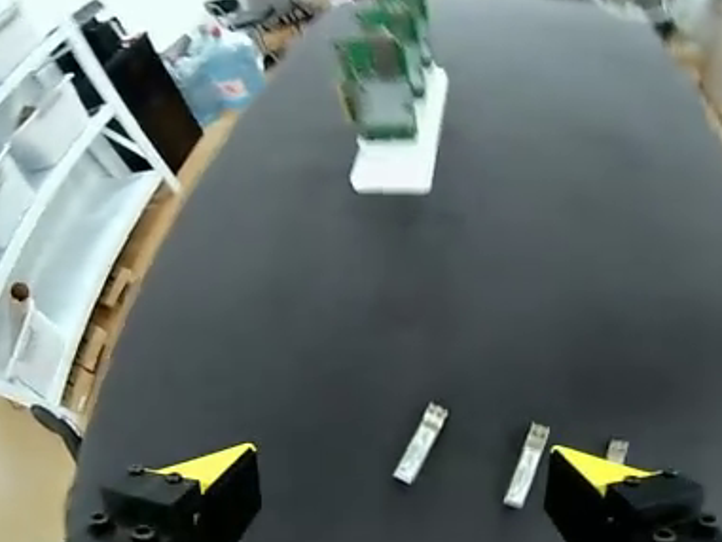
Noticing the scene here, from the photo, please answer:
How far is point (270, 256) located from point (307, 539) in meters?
0.252

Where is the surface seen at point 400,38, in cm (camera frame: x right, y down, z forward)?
(3.4, -23.5, 35.3)

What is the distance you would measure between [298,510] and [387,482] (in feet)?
0.226

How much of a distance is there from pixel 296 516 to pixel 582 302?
10.78 inches

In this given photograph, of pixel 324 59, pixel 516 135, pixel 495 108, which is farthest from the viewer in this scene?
pixel 324 59

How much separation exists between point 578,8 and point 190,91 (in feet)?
6.215

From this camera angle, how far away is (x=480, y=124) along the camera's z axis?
425mm

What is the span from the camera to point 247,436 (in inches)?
11.18

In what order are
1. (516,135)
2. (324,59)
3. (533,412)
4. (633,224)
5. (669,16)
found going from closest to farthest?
(533,412) < (633,224) < (516,135) < (324,59) < (669,16)

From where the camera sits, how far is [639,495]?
5.3 cm

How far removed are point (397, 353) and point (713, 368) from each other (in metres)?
0.265

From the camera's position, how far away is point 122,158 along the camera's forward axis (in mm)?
1638

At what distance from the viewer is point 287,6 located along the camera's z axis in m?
2.546

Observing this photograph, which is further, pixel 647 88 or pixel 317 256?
pixel 647 88

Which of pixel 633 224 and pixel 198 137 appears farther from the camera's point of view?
pixel 198 137

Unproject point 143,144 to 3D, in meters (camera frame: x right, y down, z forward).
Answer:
(-0.947, -0.556, 1.481)

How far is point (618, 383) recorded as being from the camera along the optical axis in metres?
0.239

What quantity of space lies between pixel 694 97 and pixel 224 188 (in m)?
0.675

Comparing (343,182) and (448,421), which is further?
(343,182)

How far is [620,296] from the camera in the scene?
0.276 metres

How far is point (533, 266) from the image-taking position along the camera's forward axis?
1.018 feet

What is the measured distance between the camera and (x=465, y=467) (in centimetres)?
23.7

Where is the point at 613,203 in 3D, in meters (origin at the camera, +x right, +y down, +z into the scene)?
(0.241, -0.071, 0.328)
